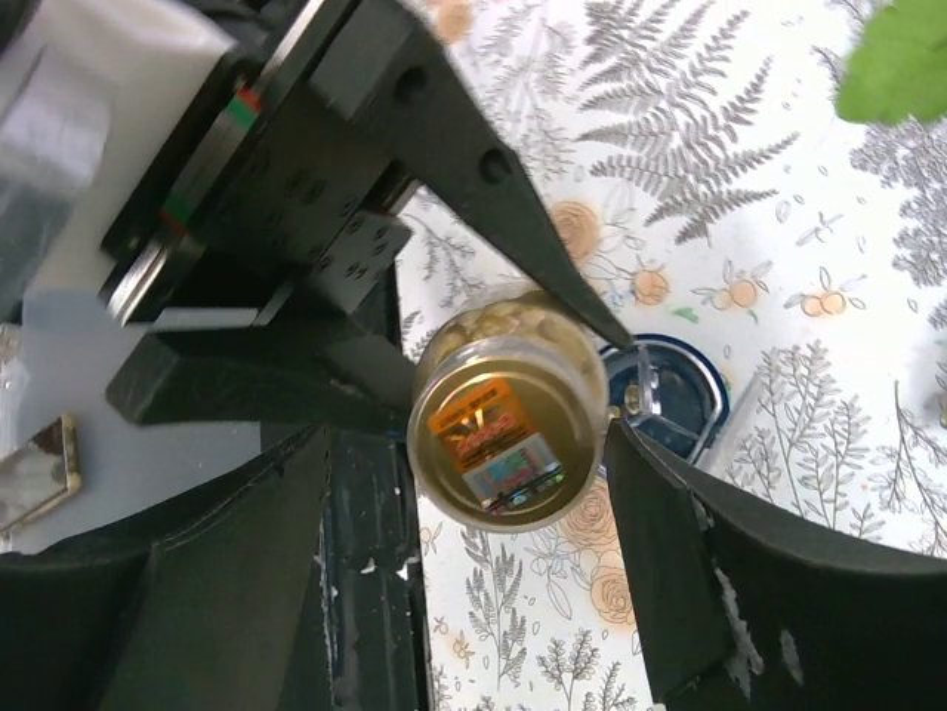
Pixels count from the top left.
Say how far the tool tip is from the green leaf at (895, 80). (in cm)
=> 24.8 cm
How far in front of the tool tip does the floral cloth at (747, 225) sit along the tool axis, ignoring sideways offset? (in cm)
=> 14.4 cm
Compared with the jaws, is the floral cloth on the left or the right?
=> right
